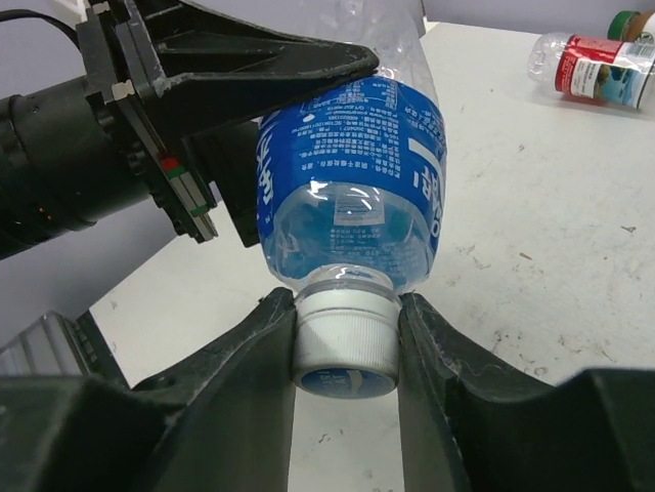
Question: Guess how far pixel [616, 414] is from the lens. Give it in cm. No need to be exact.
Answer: 3

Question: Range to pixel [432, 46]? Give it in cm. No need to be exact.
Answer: 71

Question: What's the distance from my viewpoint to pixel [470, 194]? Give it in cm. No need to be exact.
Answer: 47

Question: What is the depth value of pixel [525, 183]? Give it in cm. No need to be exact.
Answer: 45

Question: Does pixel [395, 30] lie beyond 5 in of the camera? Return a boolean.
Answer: True

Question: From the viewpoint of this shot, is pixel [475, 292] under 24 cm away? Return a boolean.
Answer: False

